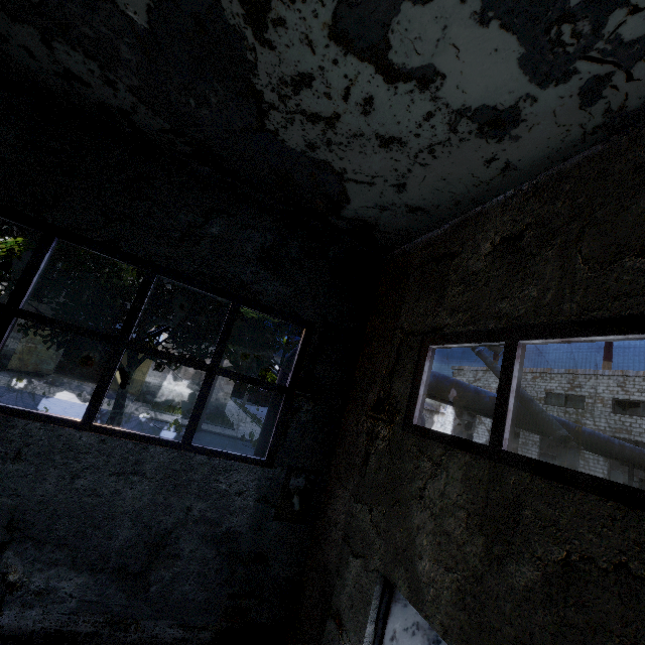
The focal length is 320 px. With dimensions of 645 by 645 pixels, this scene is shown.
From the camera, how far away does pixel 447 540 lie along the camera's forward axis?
10.2 ft

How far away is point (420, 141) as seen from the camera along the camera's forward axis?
3645mm

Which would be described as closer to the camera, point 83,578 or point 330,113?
point 330,113

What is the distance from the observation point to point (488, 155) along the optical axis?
3.57 meters

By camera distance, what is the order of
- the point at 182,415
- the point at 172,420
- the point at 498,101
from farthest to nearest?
the point at 182,415
the point at 172,420
the point at 498,101

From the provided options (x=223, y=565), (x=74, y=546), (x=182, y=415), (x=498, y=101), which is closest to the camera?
(x=498, y=101)

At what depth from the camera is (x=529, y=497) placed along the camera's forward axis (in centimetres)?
259

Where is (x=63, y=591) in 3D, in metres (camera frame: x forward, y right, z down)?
(4.04, -3.24, 3.37)

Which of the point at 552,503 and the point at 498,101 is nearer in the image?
the point at 552,503

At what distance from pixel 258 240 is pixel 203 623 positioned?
5768 millimetres

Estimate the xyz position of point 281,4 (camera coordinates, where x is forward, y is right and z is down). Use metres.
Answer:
(2.73, -0.35, -2.69)

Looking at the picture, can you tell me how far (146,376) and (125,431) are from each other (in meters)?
22.7

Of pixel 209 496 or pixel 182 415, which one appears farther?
pixel 182 415

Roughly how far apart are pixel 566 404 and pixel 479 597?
41.2 m

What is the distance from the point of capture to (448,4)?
2.42 m

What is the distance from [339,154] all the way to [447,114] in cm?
141

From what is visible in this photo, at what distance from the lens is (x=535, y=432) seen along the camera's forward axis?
1037 centimetres

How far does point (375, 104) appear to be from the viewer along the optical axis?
11.0 feet

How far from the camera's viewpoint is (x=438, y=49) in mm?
2721

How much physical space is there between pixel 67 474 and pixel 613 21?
22.9 feet

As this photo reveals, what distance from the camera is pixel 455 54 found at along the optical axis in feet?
8.93

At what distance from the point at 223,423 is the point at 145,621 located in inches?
806

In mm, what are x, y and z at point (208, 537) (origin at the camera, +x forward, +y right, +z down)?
(4719, -1674, 3148)
